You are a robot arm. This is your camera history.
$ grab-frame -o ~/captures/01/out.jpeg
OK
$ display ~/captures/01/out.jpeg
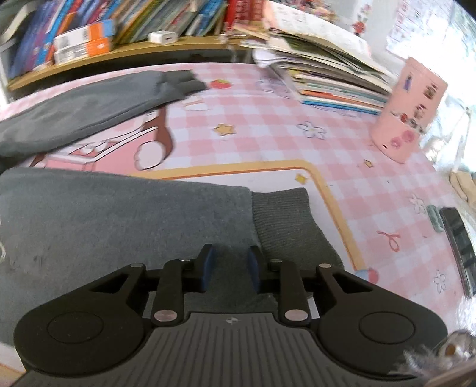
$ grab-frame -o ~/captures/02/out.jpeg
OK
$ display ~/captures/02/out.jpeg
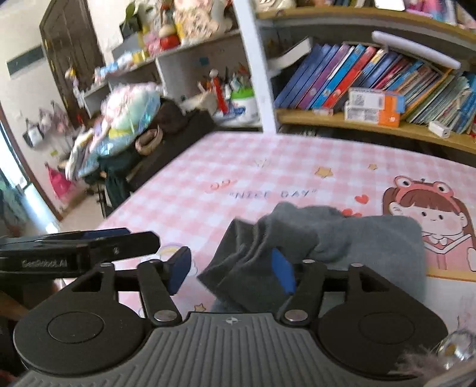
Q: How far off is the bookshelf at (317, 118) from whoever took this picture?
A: It's 52.5 centimetres away.
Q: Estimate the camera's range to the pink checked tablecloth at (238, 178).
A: 45.3 centimetres from the camera.
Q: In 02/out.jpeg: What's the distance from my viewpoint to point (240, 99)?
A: About 64.1 centimetres.
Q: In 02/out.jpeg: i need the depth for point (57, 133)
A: That's 177.9 centimetres.
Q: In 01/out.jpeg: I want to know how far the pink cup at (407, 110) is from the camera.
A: Roughly 22.5 centimetres.
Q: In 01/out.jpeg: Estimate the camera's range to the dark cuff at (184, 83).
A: 31.8 centimetres, roughly.
